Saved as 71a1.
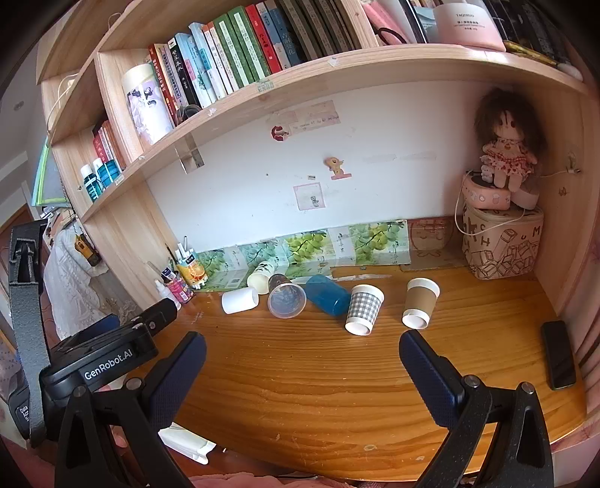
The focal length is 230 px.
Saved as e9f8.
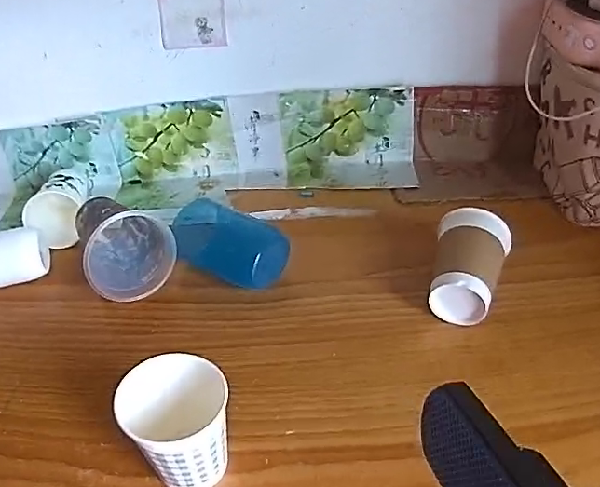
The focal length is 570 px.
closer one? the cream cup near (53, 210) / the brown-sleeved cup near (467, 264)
The brown-sleeved cup
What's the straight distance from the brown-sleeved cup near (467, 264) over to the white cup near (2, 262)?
45.3 cm
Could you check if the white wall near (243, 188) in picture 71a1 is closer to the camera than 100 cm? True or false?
True
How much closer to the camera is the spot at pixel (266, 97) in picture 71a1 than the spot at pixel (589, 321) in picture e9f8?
25.4 cm
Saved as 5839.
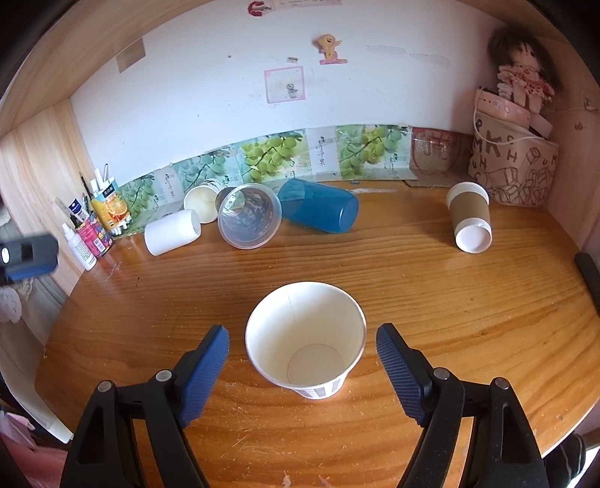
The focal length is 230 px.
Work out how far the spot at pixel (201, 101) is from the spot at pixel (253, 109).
11.1 cm
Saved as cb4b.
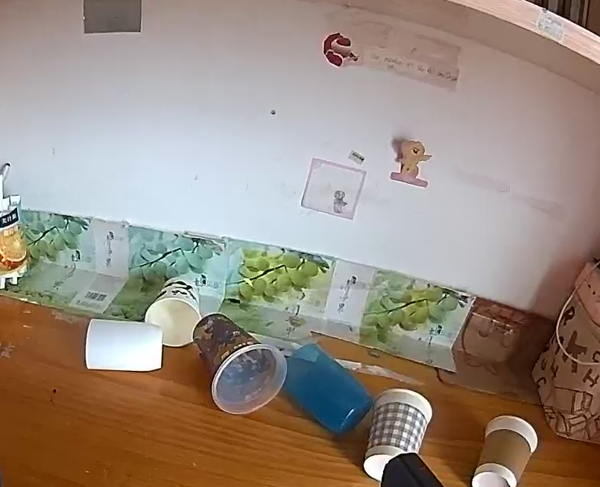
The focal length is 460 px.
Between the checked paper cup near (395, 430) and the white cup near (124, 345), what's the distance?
32.3 cm
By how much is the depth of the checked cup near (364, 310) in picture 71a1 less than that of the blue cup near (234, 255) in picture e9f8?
9.1 cm
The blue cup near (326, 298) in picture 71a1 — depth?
50.1 cm
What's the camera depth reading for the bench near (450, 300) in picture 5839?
21.9 cm
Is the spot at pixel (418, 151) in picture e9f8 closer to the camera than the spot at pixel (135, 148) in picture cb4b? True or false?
False
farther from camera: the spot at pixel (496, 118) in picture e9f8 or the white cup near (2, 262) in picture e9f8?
The spot at pixel (496, 118) in picture e9f8
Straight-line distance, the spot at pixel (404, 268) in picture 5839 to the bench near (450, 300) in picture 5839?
6.9 cm
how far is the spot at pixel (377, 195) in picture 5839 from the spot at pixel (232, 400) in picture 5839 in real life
37.5 cm
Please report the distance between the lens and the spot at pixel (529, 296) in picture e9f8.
51.3 cm
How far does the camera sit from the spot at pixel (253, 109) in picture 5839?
36.8 cm
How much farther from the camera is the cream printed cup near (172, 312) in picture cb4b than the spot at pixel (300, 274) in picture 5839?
27.9 cm
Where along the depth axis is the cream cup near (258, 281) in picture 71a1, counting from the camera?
63.8 cm
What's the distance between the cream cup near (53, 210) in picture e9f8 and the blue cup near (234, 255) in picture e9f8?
22.7 cm
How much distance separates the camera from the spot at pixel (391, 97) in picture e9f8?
64.7 cm
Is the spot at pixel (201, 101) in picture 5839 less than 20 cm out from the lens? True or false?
False
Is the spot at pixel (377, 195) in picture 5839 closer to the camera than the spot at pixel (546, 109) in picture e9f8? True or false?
True
